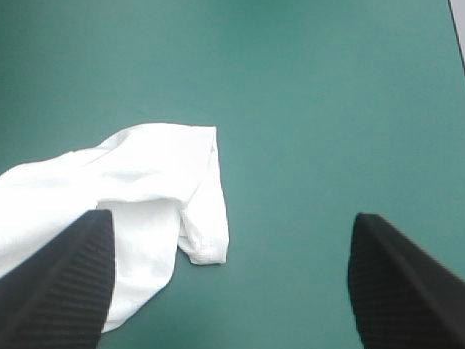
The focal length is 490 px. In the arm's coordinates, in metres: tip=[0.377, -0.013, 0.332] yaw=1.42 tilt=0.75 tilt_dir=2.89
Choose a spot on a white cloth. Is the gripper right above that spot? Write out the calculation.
White cloth: at (154, 172)
Spot straight below the gripper: (192, 293)
Gap right in the picture ≈ -0.032 m
Gap up in the picture ≈ 0.079 m
Picture right, in the arm's axes = (cos(yaw), sin(yaw)) = (cos(1.42), sin(1.42)) = (0.150, 0.989)
Picture up, in the arm's axes = (-sin(yaw), cos(yaw)) = (-0.989, 0.150)
Move = gap right × picture right + gap up × picture up = -0.032 × (0.150, 0.989) + 0.079 × (-0.989, 0.150) = (-0.083, -0.020) m
New position = tip + move = (0.377, -0.013) + (-0.083, -0.020) = (0.294, -0.033) m
Distance to move = √((-0.083)² + (-0.020)²) = 0.085 m
Lined up (within 0.02 m)? 0.085 ≥ 0.02, so no
